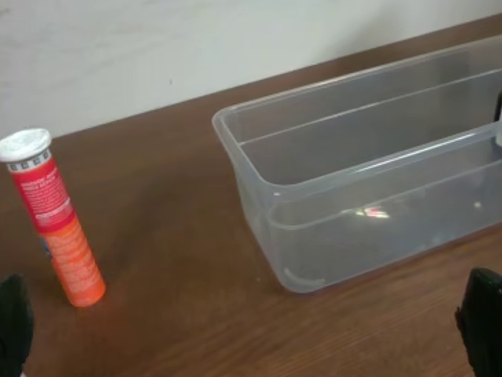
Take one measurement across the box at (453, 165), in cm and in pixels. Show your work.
True size ≈ 15.6 cm
Edges: (416, 58), (476, 230)
Size in pixels = sqrt((476 - 416)^2 + (230 - 58)^2) = 182 px
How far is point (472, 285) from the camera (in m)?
0.092
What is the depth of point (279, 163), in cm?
39.7
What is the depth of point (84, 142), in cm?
59.2
